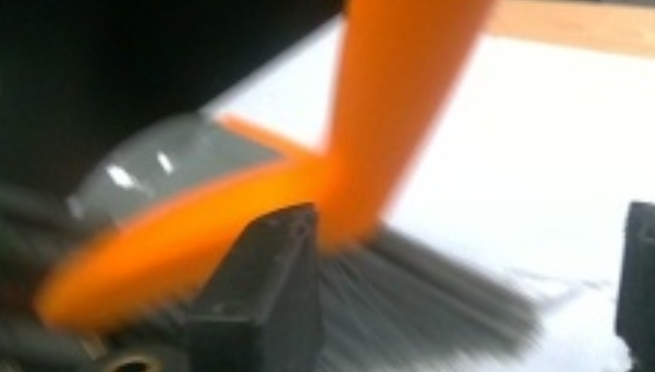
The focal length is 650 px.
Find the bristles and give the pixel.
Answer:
(424, 299)

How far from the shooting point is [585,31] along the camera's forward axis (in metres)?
0.499

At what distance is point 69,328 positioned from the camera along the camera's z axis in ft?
0.627

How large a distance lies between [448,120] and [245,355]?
0.385m

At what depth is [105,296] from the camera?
7.24 inches

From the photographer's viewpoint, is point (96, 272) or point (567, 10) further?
point (567, 10)

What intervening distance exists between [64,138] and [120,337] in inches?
19.16

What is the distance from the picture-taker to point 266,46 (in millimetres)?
717

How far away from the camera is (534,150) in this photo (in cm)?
37.6

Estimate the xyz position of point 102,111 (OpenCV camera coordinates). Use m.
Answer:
(-0.208, -0.069, 0.646)

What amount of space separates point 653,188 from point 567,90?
0.116 metres

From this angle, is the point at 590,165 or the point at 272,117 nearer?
the point at 590,165

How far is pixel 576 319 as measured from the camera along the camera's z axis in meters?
0.270

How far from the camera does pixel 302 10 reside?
0.730 m

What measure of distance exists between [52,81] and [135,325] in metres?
0.485

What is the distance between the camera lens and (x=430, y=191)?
1.261 ft

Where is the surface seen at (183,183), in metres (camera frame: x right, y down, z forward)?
(-0.109, -0.002, 0.519)

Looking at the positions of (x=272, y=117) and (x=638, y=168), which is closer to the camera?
(x=638, y=168)
